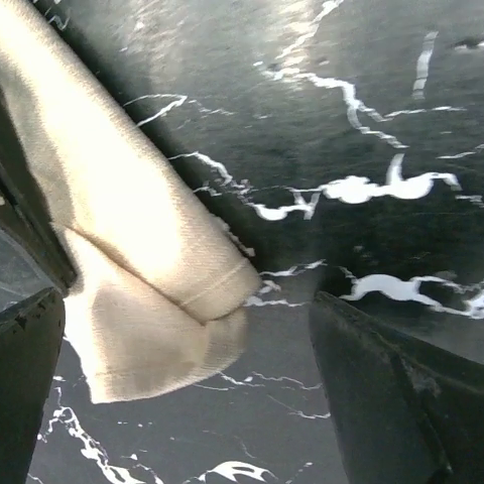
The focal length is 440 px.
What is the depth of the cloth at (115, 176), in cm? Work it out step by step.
Actual size ≈ 12.2 cm
Endpoints: (68, 46), (190, 383)
Size in pixels = √((190 - 68)² + (383 - 46)²) = 358 px
Distance from the camera = focal length × actual size / size in pixels = 440 × 12.2 / 358 = 15.0 cm
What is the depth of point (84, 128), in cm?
14.6
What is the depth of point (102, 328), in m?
0.16
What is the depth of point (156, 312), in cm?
15.1
